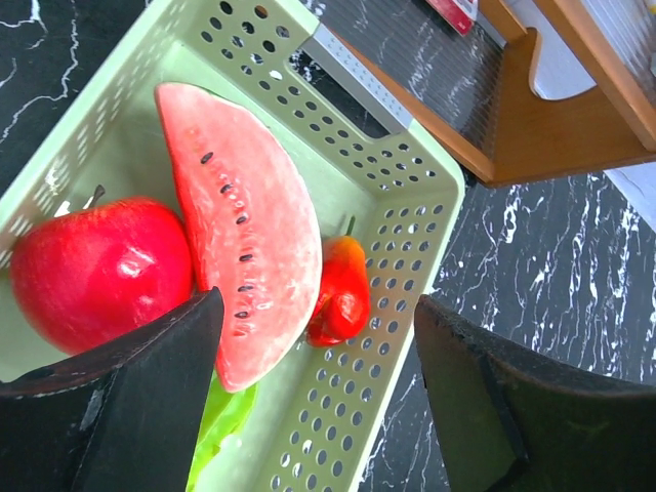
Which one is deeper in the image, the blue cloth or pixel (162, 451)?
not found
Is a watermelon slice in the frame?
yep
